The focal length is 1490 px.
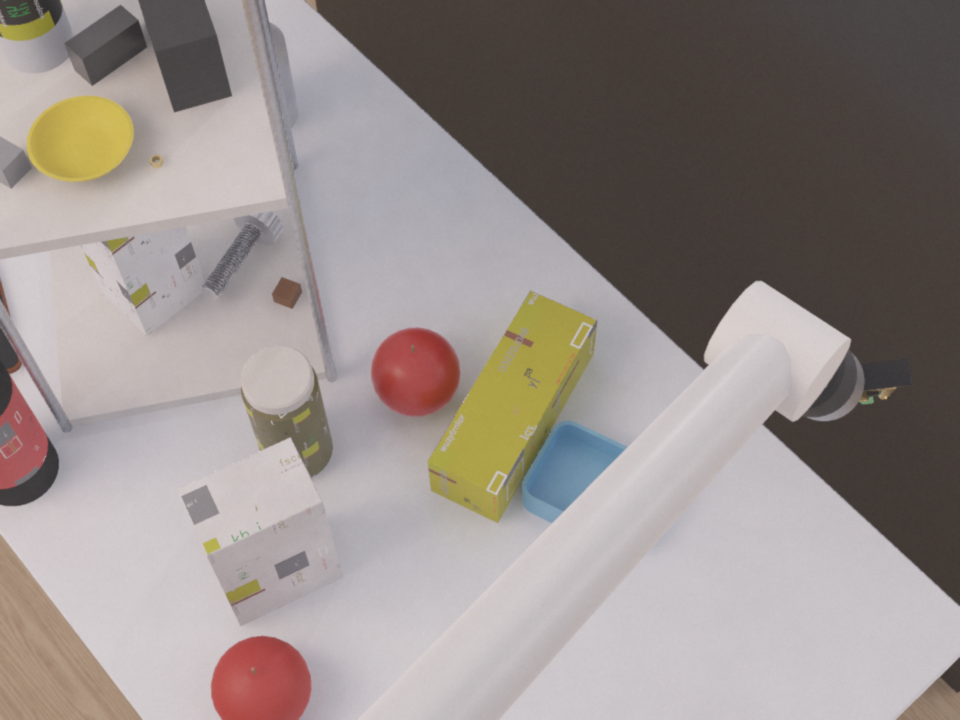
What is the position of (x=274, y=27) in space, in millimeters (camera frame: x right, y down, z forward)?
(-204, -330, 1479)

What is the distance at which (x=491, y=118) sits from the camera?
6.574 feet

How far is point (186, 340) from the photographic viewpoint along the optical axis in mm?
1433

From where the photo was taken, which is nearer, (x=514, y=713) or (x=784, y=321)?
(x=784, y=321)

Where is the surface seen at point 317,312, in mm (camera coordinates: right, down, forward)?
(-143, -42, 1309)

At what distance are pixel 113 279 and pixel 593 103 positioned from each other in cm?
64.8

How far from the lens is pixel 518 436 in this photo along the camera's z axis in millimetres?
1320

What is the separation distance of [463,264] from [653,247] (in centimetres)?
44.1

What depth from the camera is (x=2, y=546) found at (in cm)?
206.6

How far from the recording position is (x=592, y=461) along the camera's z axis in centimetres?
137.6

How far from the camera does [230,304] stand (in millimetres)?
1451

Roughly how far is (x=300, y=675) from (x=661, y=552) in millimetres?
341

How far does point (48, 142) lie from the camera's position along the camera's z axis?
1.183 m

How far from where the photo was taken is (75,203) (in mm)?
1164

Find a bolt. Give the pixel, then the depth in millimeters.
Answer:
(241,248), 1445 millimeters

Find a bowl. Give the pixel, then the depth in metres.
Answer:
[80,138], 1.190 metres

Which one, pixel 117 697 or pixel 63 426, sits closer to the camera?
pixel 63 426

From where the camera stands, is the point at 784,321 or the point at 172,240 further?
the point at 172,240

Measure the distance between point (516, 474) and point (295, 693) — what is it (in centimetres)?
27.6
